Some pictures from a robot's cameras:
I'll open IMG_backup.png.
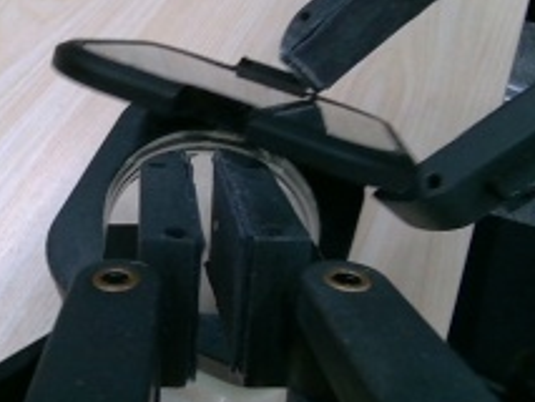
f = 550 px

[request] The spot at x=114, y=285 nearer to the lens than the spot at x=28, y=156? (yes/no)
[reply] Yes
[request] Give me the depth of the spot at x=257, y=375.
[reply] The camera is 3.2 in from the spot at x=257, y=375.
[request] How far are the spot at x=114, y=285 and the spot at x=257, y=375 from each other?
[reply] It's about 1.0 in.
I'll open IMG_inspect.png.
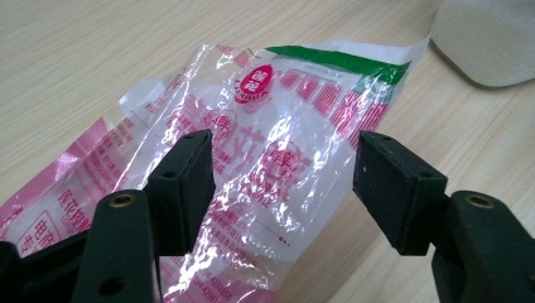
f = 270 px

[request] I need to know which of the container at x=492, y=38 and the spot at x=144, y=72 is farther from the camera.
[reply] I think the spot at x=144, y=72.
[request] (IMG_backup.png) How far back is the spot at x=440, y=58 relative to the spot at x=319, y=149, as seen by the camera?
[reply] 7.5 in, approximately.
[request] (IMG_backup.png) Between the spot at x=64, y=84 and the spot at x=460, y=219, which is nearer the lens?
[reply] The spot at x=460, y=219 is nearer.
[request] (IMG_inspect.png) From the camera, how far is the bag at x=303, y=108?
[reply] It's roughly 5.4 in from the lens.
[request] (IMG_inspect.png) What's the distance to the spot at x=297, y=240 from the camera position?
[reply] Somewhere near 4.5 in.
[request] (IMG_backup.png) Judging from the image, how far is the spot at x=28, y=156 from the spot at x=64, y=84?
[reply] Around 1.9 in.
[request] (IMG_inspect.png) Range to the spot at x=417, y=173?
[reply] About 2.8 in from the camera.
